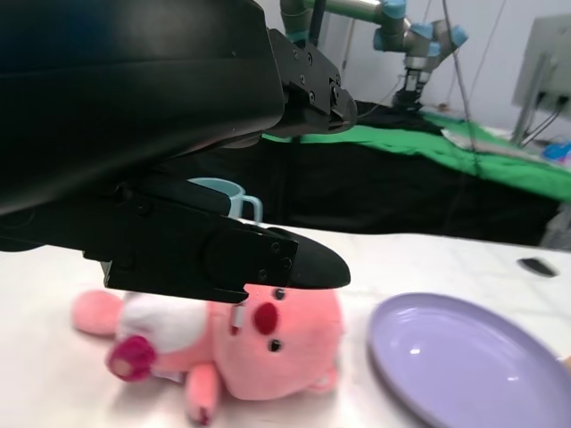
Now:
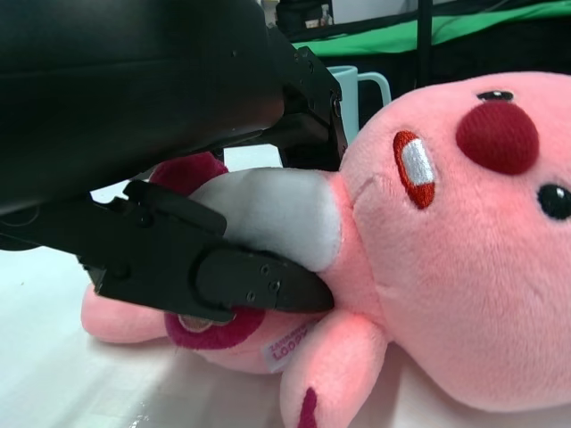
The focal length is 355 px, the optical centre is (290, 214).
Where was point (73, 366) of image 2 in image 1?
[54, 380]
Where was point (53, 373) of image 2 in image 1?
[41, 384]
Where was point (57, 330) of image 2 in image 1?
[30, 356]
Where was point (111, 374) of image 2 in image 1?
[84, 383]
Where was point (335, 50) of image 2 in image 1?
hidden
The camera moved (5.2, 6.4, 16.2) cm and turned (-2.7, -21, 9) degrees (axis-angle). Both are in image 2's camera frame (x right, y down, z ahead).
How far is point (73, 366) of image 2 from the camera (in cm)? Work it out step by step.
In image 1: (54, 380)
Lens distortion: small
Without the rotation = (54, 380) rotated by (2.7, 21, -9) degrees = (235, 359)
Disparity in x = 235 - 73 = 162 px
Pixels from centre = 235 - 290 = -55 px
Depth = (focal length * move right - pixels from centre * move ahead) / disparity = (355 * 5.2 - (-55) * 16.2) / 162 = (1846 - (-891)) / 162 = 2737 / 162 = 16.9 cm
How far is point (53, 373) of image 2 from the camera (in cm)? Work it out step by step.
In image 1: (41, 384)
Lens distortion: small
Without the rotation = (41, 384) rotated by (2.7, 21, -9) degrees = (226, 363)
Disparity in x = 226 - 53 = 173 px
Pixels from centre = 226 - 290 = -64 px
Depth = (focal length * move right - pixels from centre * move ahead) / disparity = (355 * 5.2 - (-64) * 16.2) / 173 = (1846 - (-1036.8)) / 173 = 2882.8 / 173 = 16.7 cm
